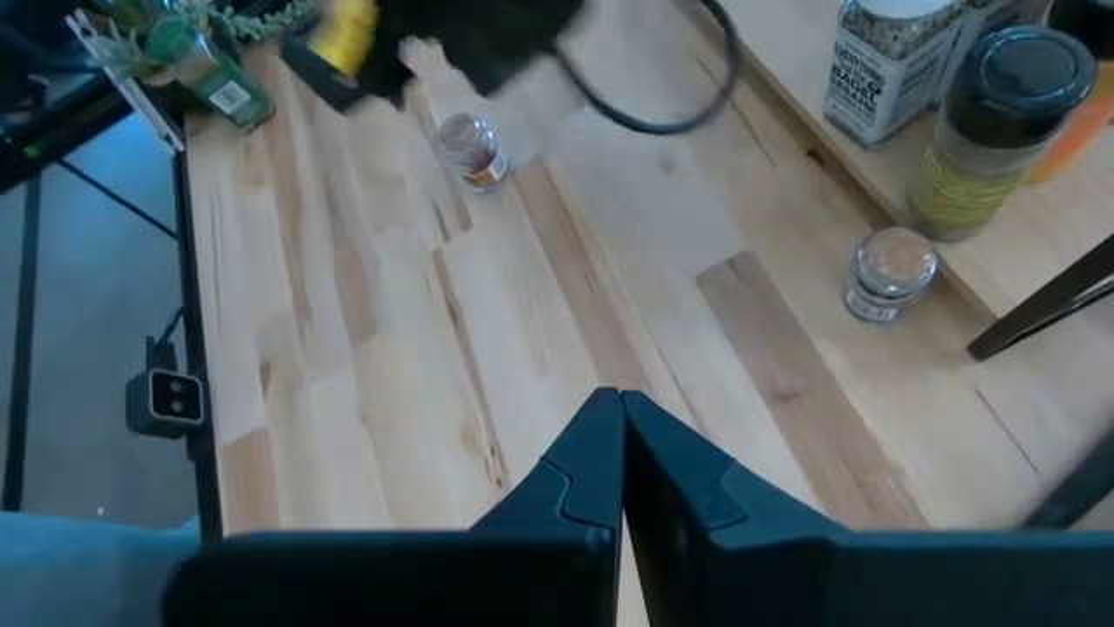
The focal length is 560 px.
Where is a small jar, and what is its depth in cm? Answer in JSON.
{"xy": [895, 263], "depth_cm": 29.6}
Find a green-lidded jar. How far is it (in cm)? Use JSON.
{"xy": [180, 46], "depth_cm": 51.1}
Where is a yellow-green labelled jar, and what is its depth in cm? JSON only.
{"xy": [1027, 75], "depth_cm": 21.4}
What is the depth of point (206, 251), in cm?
54.7
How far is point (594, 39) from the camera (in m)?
0.49
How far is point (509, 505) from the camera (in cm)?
6.3
